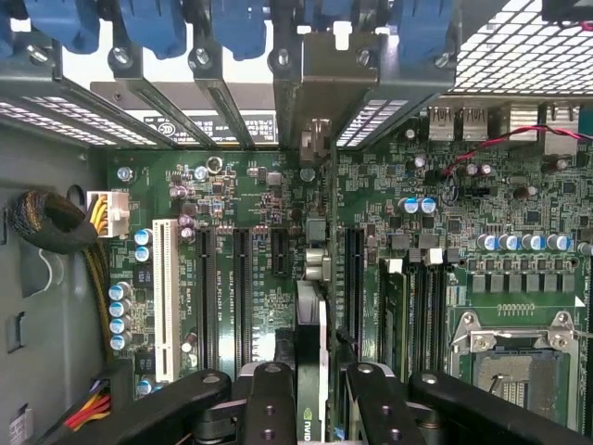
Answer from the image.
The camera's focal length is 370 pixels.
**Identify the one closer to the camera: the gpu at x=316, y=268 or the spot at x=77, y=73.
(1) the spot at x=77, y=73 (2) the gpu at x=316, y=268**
1

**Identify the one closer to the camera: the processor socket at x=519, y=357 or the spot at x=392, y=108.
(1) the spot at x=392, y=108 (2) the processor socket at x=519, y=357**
1

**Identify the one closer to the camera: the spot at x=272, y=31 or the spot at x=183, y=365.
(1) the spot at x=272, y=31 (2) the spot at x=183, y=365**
1

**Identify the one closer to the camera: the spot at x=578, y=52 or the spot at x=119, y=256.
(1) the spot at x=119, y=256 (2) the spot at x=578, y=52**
2

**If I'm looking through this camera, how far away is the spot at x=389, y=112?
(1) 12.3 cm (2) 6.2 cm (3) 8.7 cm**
1

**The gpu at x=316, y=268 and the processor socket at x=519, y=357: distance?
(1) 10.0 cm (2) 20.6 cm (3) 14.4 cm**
3

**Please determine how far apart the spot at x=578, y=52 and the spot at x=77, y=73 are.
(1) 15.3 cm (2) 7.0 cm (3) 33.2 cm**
1

